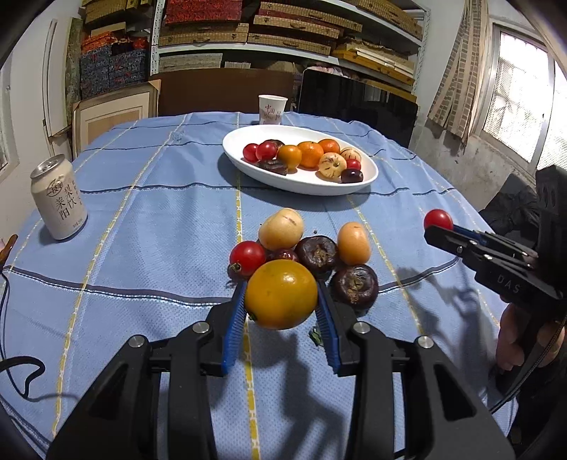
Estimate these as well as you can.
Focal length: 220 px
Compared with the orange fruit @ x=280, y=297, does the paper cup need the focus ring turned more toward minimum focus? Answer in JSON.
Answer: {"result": "no"}
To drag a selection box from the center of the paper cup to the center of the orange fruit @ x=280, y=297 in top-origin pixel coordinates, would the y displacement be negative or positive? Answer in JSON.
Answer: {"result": "positive"}
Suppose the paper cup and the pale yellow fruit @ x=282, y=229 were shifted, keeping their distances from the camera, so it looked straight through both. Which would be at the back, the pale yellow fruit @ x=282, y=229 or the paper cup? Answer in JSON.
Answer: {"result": "the paper cup"}
